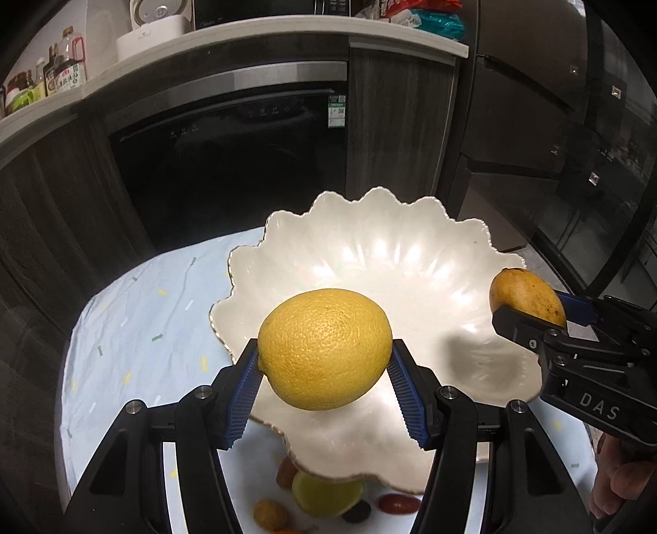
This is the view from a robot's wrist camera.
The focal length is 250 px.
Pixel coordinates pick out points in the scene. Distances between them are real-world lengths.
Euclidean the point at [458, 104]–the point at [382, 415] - 789 millimeters.
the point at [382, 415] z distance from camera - 176 millimeters.
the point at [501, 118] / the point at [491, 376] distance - 746 millimeters.
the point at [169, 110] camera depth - 386 millimeters.
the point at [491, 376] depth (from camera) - 178 millimeters.
